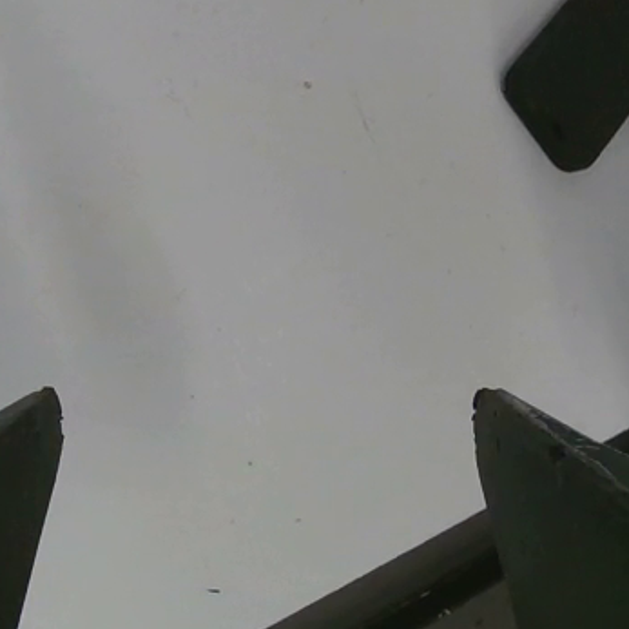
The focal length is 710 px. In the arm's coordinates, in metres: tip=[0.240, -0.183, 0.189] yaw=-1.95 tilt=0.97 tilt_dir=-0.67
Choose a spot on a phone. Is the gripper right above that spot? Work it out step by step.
Phone: pixel (595, 60)
Going straight down, the gripper lands at: (112, 373)
Gap right in the image ≈ 0.284 m
Gap up in the image ≈ 0.179 m
Image right, in the arm's axes = (cos(yaw), sin(yaw)) = (cos(-1.95), sin(-1.95)) = (-0.370, -0.929)
Image up, in the arm's axes = (-sin(yaw), cos(yaw)) = (0.929, -0.370)
Move = gap right × image right + gap up × image up = 0.284 × (-0.370, -0.929) + 0.179 × (0.929, -0.370) = (0.061, -0.330) m
New position = tip + move = (0.240, -0.183) + (0.061, -0.330) = (0.301, -0.513) m
Length of the move = √(0.061² + (-0.330)²) = 0.336 m
Lined up (within 0.02 m)? 0.336 ≥ 0.02, so no
